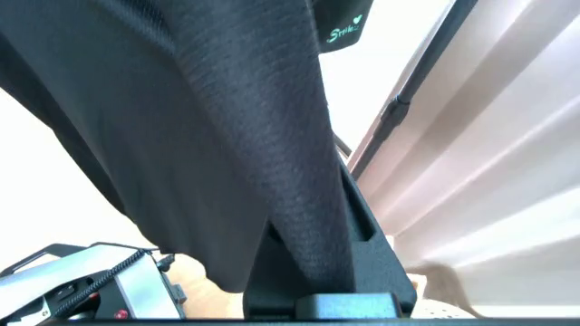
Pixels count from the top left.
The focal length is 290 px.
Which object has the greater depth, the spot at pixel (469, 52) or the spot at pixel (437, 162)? the spot at pixel (437, 162)
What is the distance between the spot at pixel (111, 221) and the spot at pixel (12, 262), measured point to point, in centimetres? around 33.6 cm
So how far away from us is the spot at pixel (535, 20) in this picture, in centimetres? around 42.1 cm
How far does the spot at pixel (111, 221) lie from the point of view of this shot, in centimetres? around 111.9 cm
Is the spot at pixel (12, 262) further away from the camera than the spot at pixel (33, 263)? yes
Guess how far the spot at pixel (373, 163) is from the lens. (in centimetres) around 93.1 cm
